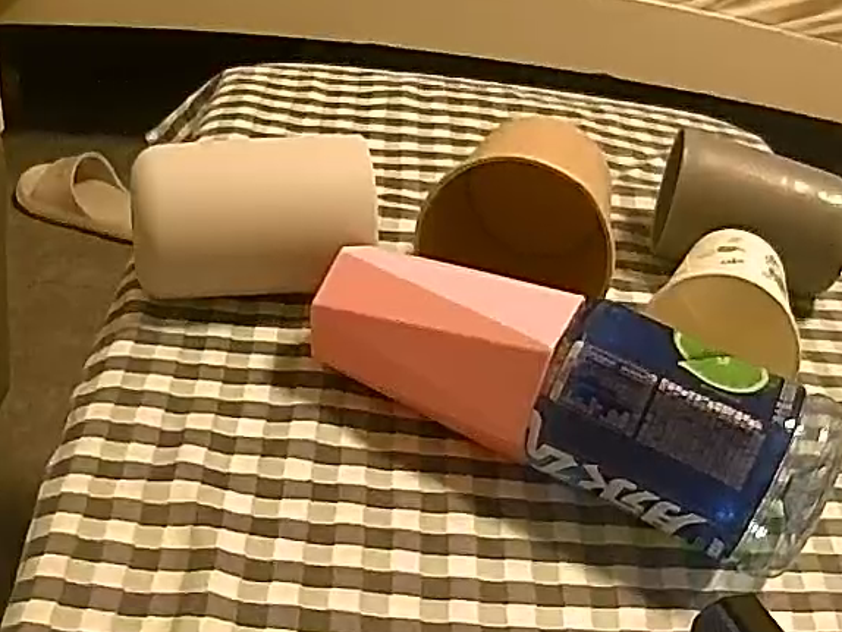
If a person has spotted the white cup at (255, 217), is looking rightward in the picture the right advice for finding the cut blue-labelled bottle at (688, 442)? yes
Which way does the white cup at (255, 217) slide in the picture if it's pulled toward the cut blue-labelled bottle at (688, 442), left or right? right
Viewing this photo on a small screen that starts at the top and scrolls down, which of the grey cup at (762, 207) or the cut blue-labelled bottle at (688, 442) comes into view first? the grey cup
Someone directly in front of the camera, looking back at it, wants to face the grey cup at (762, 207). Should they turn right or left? left
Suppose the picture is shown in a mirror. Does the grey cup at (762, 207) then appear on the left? yes
